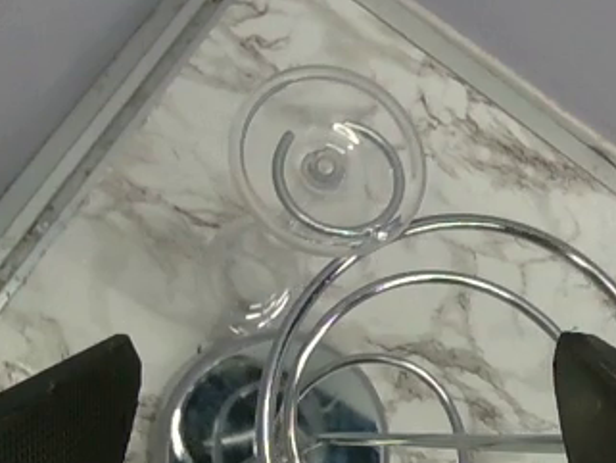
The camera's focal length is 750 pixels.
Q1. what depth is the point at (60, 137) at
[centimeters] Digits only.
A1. 49.8

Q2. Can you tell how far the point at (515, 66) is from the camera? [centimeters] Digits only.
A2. 59.7

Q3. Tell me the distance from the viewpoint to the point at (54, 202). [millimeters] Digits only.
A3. 472

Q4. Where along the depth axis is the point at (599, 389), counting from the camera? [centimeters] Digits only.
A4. 11.6

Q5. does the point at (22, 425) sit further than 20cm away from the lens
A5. No.

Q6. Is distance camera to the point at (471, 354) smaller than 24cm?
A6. No.

